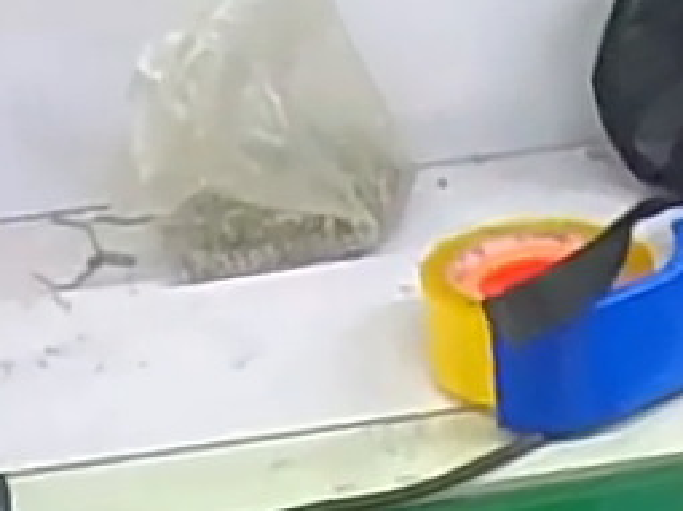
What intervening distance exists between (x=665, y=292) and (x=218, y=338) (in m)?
0.22

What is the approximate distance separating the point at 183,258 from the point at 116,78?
108mm

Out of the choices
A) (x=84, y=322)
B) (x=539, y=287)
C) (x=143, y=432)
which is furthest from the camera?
(x=84, y=322)

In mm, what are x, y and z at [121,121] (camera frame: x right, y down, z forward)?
(-110, -67, 795)

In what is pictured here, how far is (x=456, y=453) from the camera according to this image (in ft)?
2.29

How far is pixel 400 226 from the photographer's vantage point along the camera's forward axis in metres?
0.87

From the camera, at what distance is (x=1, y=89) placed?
0.79 metres

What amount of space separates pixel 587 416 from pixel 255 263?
0.712ft

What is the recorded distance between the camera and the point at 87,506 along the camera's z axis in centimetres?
64.9

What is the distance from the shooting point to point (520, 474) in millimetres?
701

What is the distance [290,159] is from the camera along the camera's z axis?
2.633ft

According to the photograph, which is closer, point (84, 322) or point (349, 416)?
point (349, 416)

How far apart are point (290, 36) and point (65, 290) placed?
17.7 cm

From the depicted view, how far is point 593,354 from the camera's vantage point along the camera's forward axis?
0.72 metres

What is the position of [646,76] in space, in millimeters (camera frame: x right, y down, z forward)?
(170, -100, 894)

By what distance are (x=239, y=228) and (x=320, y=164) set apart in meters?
0.06

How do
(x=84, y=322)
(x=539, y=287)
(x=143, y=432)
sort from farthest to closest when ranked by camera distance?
(x=84, y=322), (x=143, y=432), (x=539, y=287)

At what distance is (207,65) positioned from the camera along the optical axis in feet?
2.54

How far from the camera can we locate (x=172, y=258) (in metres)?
0.86

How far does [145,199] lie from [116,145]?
0.100 ft

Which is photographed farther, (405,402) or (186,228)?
(186,228)

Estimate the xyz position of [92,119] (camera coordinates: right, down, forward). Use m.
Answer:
(-0.126, -0.069, 0.797)

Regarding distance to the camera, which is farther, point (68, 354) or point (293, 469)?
point (68, 354)
